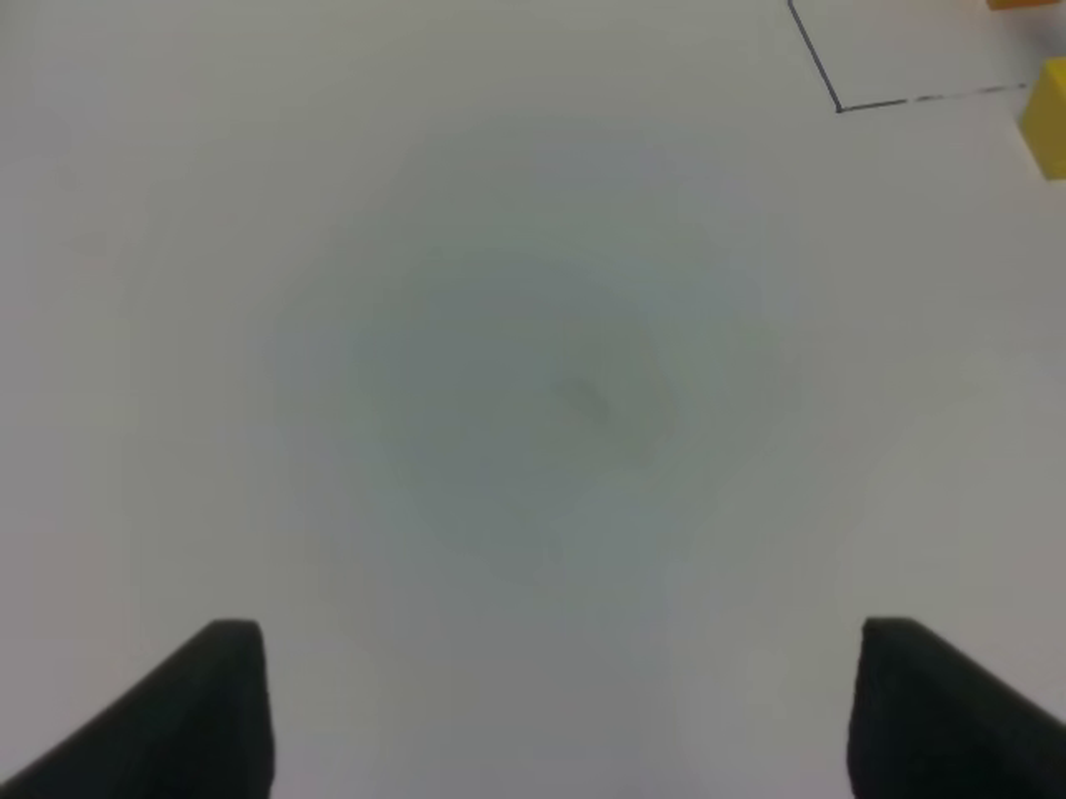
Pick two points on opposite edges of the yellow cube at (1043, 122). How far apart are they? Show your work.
Actual size ≈ 5.1 cm
Opposite edges: (1043, 67), (1043, 172)
Size in the image = 172 − 67 = 105 px
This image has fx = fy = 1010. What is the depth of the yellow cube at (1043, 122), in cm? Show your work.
Depth = focal length × actual size / size in the image = 1010 × 5.1 / 105 = 49.1 cm
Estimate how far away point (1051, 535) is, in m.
0.382
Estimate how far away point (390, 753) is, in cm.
34.8
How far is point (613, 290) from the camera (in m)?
0.459
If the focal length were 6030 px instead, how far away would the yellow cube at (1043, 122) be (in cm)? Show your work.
Depth = focal length × actual size / size in the image = 6030 × 5.1 / 105 = 292.9 cm
